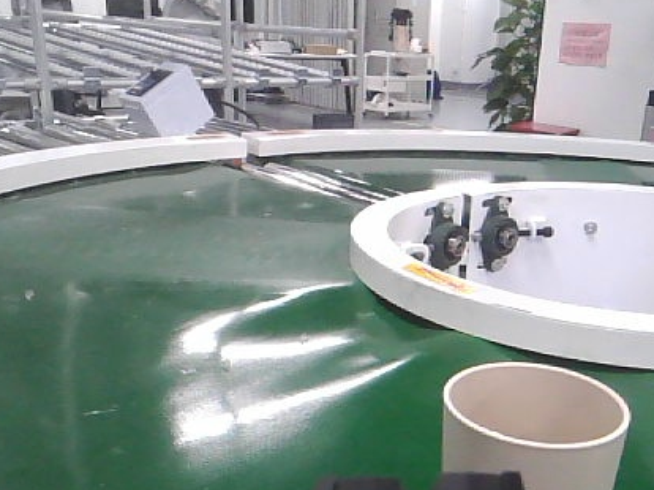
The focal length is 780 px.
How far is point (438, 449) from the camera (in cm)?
48.3
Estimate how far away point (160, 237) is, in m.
0.889
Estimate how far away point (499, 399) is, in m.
0.361
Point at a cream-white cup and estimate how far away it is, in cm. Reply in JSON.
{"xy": [547, 424], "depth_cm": 36.3}
